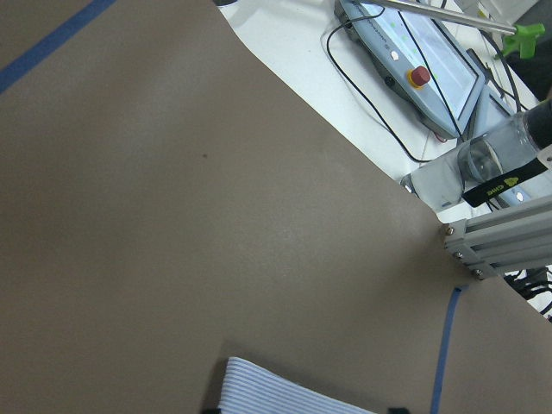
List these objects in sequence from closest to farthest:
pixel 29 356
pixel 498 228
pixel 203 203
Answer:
pixel 29 356, pixel 203 203, pixel 498 228

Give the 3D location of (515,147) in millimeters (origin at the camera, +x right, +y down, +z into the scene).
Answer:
(261, -67, 438)

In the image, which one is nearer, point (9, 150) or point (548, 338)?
point (9, 150)

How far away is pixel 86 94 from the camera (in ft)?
0.857

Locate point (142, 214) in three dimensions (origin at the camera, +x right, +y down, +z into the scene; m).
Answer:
(-0.086, 0.003, 0.258)

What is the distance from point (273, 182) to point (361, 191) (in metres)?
0.098

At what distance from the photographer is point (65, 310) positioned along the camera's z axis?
21.9 cm

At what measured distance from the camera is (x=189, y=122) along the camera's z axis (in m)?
0.297

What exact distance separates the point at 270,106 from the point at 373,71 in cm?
34.7

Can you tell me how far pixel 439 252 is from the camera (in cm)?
41.1

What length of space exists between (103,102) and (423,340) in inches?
12.81

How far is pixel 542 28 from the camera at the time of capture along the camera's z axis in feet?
2.675

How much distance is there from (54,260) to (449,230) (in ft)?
1.165

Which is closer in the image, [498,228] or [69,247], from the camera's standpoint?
[69,247]

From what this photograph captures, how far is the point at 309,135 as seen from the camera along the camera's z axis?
361 mm

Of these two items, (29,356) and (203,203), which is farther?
(203,203)

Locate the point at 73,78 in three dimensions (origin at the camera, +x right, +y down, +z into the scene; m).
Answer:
(-0.131, -0.085, 0.259)

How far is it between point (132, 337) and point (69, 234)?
0.070 m

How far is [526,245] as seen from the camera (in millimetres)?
363

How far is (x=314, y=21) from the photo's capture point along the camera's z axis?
58.5 centimetres

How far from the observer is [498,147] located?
1.490 ft

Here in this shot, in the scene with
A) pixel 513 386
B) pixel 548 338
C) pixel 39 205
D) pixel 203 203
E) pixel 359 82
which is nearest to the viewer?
pixel 39 205

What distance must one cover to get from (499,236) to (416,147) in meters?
0.291
